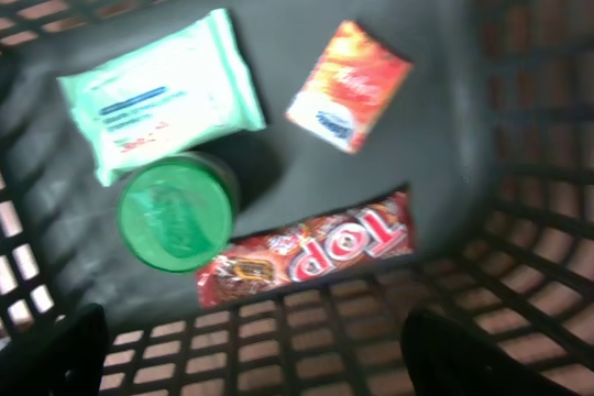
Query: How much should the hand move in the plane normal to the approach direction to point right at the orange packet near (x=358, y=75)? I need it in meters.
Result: The in-plane displacement from the gripper axis to the orange packet near (x=358, y=75) amounts to 0.076 meters right and 0.039 meters up.
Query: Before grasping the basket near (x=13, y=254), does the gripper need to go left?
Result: Yes
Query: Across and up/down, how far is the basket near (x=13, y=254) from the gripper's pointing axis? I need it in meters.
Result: In the end effector's frame, pointing the fingers straight at the basket near (x=13, y=254) calls for a shift of 0.179 meters left and 0.083 meters down.
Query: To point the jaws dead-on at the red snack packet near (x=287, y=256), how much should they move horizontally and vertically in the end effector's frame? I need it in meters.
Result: The gripper should go 0.027 meters right and 0.089 meters down.
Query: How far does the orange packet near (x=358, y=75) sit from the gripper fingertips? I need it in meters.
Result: Around 0.214 meters, I'd say.
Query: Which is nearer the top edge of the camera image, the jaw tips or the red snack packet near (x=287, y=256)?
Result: The red snack packet near (x=287, y=256) is nearer the top of the camera image than the jaw tips.
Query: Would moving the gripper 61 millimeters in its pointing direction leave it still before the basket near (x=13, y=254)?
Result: Yes
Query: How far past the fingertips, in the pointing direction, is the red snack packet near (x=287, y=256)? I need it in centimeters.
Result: 15.7 centimeters from the fingertips.
